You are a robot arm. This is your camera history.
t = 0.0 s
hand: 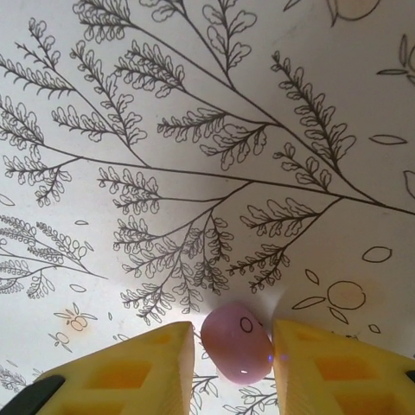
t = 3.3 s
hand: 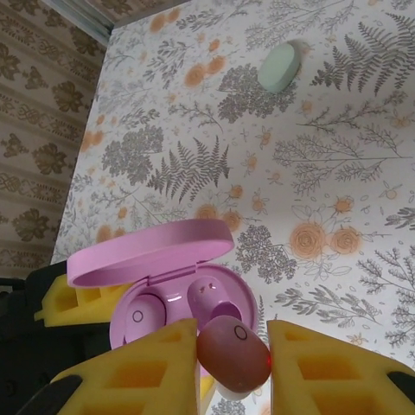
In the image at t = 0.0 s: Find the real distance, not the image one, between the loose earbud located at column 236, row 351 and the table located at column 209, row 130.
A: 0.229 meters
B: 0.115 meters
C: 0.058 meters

C

